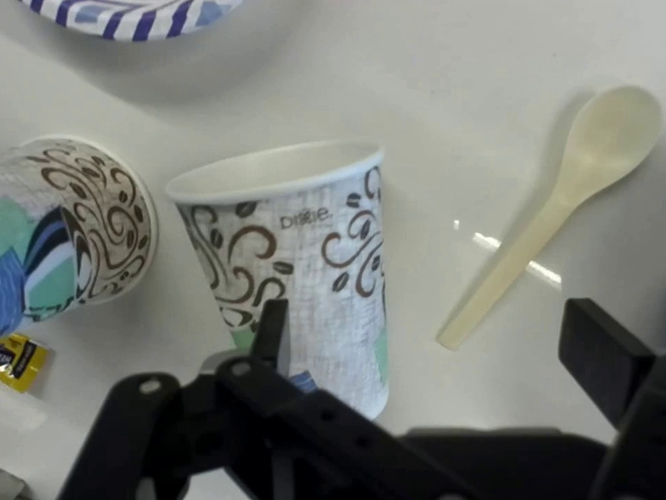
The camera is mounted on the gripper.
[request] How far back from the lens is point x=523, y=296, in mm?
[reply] 247 mm
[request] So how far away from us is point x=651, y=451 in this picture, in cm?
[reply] 8 cm
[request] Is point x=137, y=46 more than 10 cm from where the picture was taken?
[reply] yes
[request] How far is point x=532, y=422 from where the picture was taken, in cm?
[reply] 26 cm
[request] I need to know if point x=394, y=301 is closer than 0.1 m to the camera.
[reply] no
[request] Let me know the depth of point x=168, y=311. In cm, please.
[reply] 27 cm
